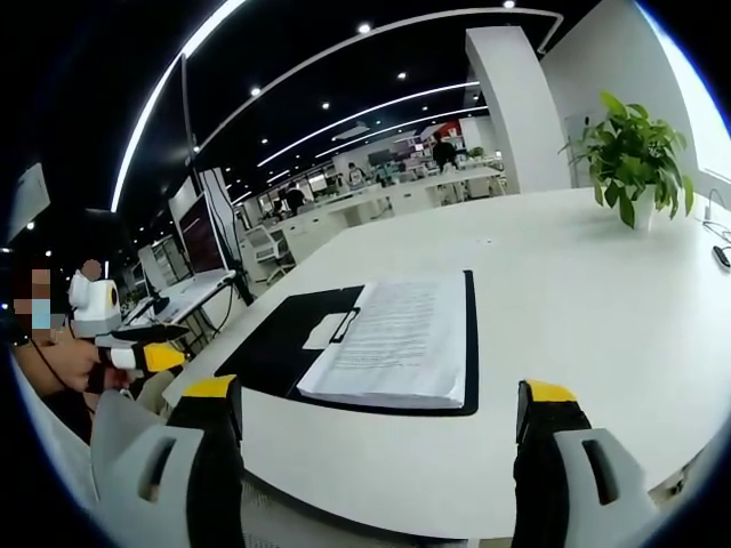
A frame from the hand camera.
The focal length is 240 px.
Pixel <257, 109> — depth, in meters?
~2.95 meters.

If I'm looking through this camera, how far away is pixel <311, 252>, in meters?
~2.96 meters.

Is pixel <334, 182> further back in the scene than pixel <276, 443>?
Yep.

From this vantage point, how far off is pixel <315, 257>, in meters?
~0.96 meters.

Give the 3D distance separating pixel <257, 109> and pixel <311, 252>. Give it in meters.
~2.80 meters.

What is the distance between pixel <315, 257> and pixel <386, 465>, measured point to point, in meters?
~0.87 meters.

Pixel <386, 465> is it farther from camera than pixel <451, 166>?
Nope.

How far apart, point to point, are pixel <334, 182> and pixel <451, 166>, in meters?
~3.57 meters.

